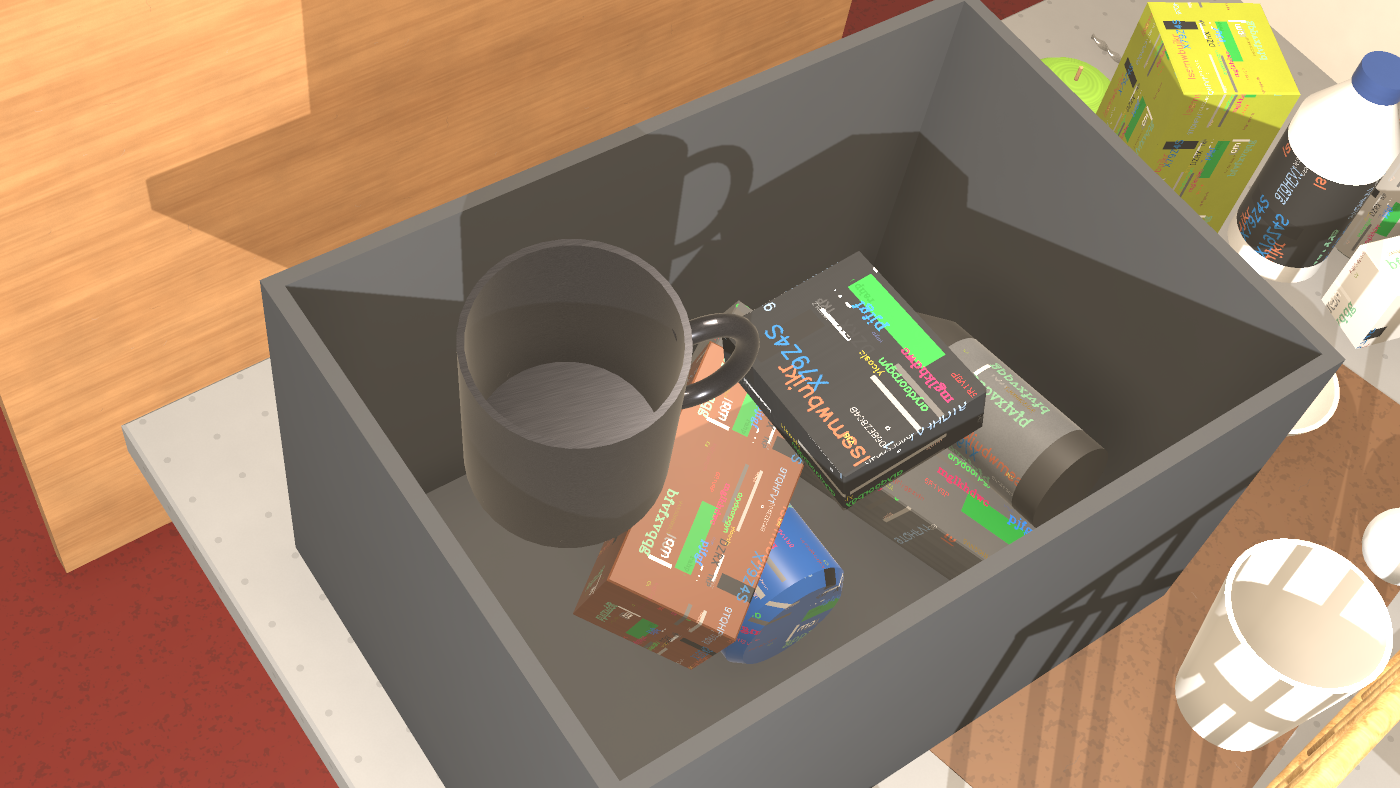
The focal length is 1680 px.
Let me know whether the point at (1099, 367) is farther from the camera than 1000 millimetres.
no
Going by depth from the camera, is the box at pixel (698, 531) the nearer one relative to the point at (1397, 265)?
yes
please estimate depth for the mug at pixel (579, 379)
The depth is 752 millimetres.
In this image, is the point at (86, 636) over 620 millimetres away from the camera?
yes
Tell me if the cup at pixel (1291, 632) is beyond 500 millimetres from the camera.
yes
